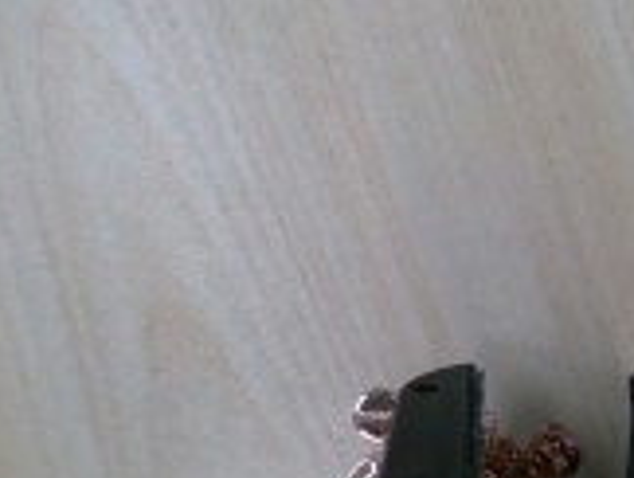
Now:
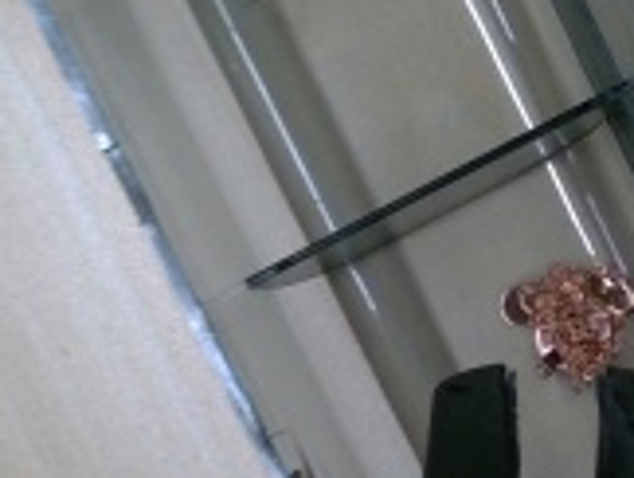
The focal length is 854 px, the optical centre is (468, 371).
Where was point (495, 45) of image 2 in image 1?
out of view
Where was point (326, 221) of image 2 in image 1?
out of view
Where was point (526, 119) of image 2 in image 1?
out of view
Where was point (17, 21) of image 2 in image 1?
out of view
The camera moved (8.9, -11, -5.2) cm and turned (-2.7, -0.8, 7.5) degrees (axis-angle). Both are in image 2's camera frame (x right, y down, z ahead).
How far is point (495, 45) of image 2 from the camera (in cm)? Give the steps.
Same point in image 1: out of view, so can't triangulate
Depth ≈ 14.0 cm
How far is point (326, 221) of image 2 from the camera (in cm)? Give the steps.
Same point in image 1: out of view, so can't triangulate
Depth ≈ 14.6 cm
